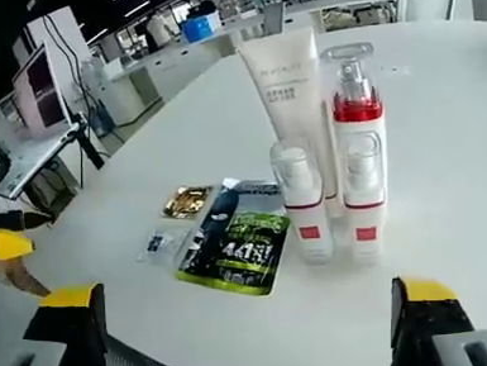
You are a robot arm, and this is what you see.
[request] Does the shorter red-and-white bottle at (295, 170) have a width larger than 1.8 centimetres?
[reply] Yes
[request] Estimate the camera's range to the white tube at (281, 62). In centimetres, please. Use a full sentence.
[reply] The distance from the camera to the white tube at (281, 62) is 19 centimetres.
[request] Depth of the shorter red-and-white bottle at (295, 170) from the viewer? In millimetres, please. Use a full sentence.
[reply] Along the camera's viewing axis, the shorter red-and-white bottle at (295, 170) is 168 millimetres out.
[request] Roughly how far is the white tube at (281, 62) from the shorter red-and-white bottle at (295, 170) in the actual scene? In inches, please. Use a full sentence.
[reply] The vector from the white tube at (281, 62) to the shorter red-and-white bottle at (295, 170) has a length of 3 inches.
